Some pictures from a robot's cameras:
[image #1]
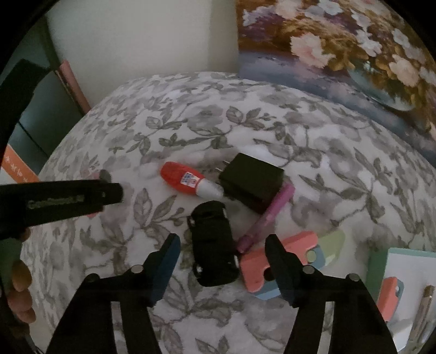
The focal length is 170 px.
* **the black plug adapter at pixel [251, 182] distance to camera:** 15 centimeters
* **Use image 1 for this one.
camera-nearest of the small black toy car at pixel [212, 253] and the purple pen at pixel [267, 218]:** the small black toy car
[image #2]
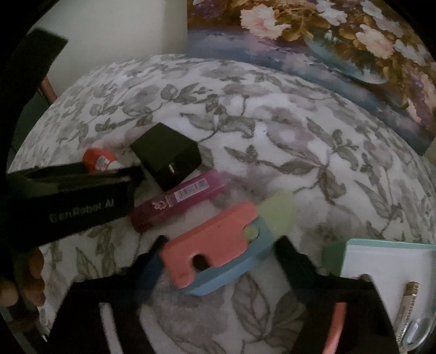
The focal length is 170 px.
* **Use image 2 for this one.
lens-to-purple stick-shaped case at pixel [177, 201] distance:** 12 centimeters
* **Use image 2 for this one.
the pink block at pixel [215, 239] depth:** 10 centimeters
